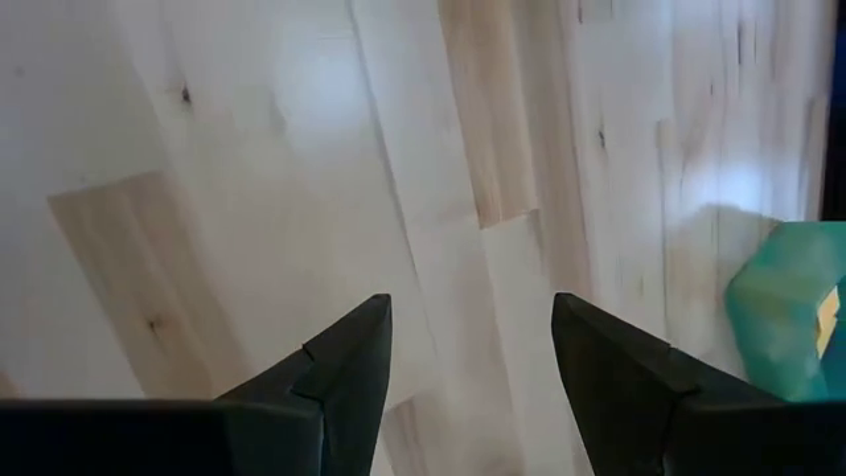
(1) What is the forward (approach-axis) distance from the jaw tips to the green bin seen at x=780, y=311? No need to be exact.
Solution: 0.20 m
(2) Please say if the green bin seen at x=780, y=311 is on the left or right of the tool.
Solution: right
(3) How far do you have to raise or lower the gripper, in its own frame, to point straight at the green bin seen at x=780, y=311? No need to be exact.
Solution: down by 0.12 m
